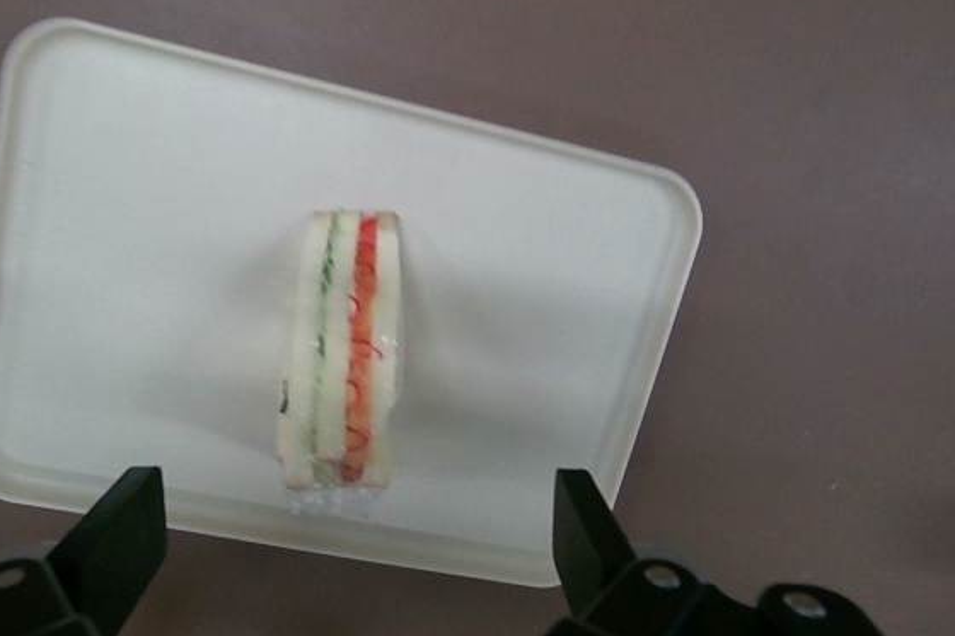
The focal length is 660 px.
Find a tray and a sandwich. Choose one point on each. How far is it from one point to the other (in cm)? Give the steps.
Tray: at (120, 224), depth ≈ 35.5 cm
Sandwich: at (347, 360), depth ≈ 31.1 cm
Gap in the image plane ≈ 14.3 cm
Depth gap = 35.5 − 31.1 = 4.4 cm
Total distance = √(gap in the image plane² + depth gap²) = √(14.3² + 4.4²) = 15.0 cm
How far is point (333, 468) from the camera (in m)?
0.312
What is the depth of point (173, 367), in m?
0.373
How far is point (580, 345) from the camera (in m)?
0.391
